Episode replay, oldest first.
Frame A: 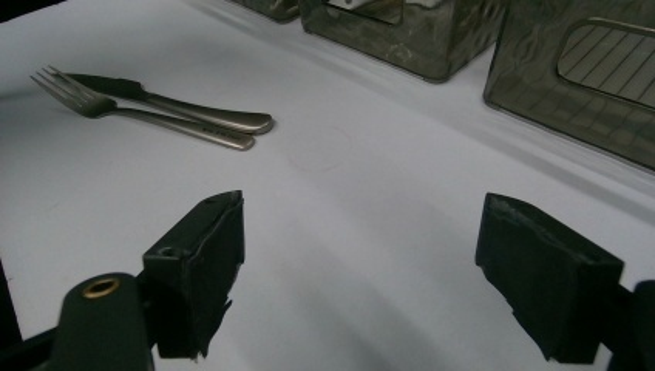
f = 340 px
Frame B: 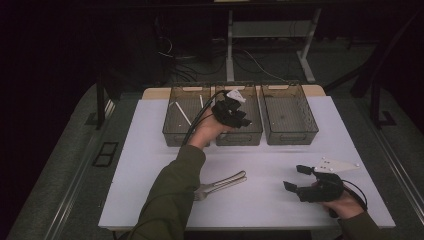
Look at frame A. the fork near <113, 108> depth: 10.0 in
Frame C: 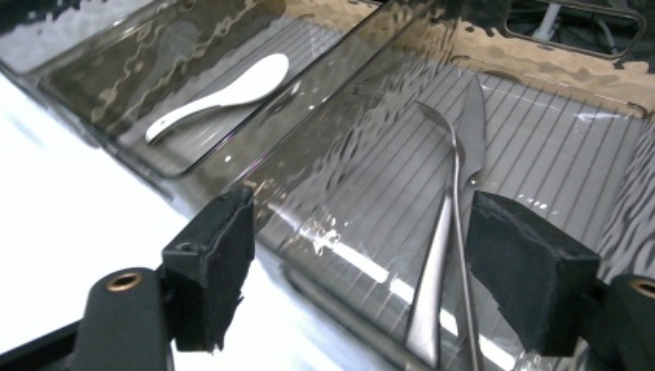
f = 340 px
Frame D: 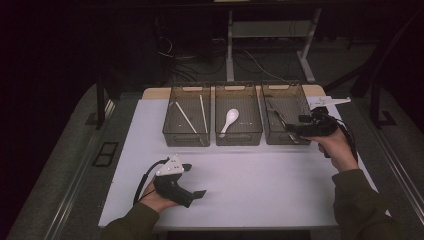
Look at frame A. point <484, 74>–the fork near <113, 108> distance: 10.7 in
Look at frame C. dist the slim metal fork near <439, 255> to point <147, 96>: 10.9 in
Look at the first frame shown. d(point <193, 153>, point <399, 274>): 5.8 in
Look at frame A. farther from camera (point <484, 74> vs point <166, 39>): Point <166, 39>
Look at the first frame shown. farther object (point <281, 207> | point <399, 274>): Point <281, 207>
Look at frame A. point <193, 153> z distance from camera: 8.4 in
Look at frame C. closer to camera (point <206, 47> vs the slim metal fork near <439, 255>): The slim metal fork near <439, 255>
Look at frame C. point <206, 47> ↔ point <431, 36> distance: 8.0 in
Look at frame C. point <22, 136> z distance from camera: 12.2 in
